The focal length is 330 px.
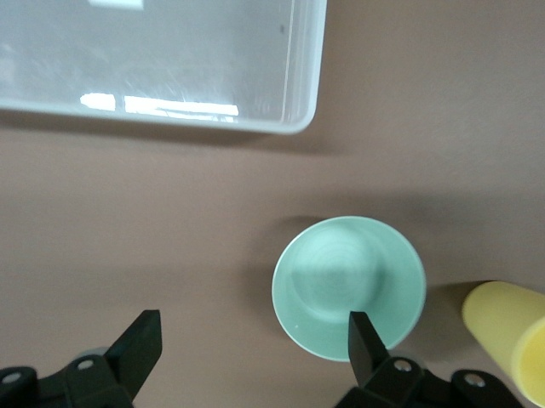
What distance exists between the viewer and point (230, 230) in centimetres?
29.4

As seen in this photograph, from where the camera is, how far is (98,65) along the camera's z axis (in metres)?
0.274

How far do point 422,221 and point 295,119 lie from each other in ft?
0.475

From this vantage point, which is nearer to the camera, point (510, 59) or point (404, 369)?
point (404, 369)

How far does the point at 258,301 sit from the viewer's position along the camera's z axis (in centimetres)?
30.3

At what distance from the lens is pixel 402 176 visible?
11.33 inches

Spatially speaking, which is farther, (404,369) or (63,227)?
(63,227)

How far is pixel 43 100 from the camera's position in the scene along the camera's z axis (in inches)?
10.92

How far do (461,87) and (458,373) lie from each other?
0.254m

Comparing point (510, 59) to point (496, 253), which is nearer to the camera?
point (510, 59)

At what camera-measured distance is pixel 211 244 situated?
0.969 feet

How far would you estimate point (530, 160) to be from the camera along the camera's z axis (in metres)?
0.286

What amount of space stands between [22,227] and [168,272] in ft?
0.445

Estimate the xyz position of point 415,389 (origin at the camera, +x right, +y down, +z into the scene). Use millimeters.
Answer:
(41, 53, 95)

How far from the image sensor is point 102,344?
1.012 ft

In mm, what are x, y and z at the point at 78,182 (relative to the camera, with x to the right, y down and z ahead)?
(-172, -22, 287)

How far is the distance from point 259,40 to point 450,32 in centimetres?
15.8
